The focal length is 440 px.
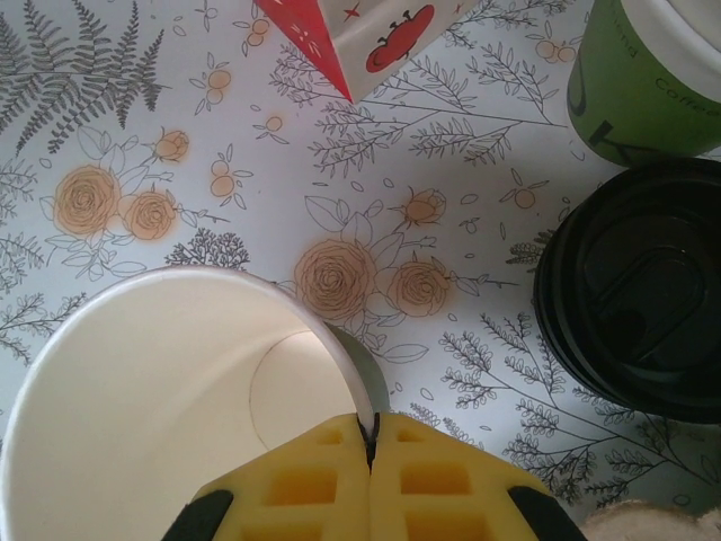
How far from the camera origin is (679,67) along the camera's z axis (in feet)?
0.39

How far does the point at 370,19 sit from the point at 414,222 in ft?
0.29

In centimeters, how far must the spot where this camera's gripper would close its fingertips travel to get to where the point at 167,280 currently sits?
5.6

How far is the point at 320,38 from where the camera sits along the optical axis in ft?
0.60

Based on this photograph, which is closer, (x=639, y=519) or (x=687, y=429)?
(x=639, y=519)

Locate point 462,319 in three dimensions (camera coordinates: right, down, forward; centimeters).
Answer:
(4.6, 2.3, 20.3)

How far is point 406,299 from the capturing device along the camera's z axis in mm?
208

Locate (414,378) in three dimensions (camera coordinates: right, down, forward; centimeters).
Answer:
(2.3, 5.0, 20.3)

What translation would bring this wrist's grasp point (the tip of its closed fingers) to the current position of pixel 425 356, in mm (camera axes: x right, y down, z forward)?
(27, 4, 110)

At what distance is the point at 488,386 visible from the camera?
0.648 feet

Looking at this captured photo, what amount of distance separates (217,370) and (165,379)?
0.073ft

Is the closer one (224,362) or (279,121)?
(224,362)

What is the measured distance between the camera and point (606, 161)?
204 mm

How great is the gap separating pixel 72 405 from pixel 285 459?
0.226 ft

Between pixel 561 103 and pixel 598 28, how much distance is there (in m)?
0.09

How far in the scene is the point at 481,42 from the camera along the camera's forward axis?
0.22 metres

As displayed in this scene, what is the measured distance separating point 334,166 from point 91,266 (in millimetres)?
141

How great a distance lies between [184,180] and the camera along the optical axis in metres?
0.23

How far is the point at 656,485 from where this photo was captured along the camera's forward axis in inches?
7.18

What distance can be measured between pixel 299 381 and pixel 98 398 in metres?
0.07

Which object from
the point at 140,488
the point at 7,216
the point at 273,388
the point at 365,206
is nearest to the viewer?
the point at 140,488

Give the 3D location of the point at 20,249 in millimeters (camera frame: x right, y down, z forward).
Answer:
(-191, -11, 242)

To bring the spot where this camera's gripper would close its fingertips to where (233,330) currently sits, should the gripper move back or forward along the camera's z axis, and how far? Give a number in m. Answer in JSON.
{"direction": "forward", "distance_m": 0.047}

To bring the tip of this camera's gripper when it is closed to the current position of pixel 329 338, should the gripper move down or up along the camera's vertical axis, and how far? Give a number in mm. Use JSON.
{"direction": "up", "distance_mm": 22}

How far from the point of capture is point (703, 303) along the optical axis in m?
0.17

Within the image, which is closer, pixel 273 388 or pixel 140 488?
pixel 140 488

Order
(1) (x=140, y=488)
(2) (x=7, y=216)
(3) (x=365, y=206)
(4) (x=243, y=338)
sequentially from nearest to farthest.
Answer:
(1) (x=140, y=488)
(4) (x=243, y=338)
(3) (x=365, y=206)
(2) (x=7, y=216)
